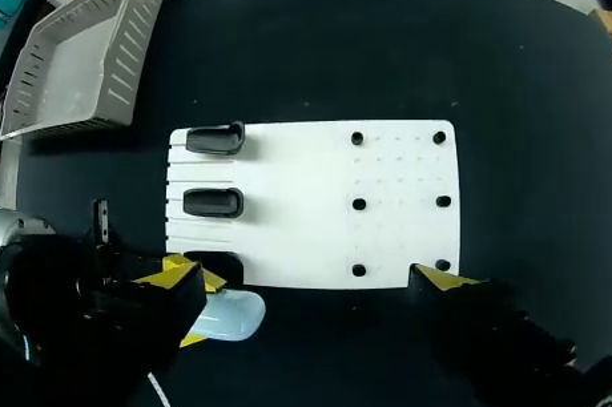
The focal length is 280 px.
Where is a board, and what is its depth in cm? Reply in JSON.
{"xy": [314, 204], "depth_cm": 25.8}
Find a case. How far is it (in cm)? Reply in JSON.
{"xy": [228, 315], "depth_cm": 13.5}
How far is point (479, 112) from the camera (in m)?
0.259
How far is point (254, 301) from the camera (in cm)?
14.9
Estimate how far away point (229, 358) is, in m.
0.248
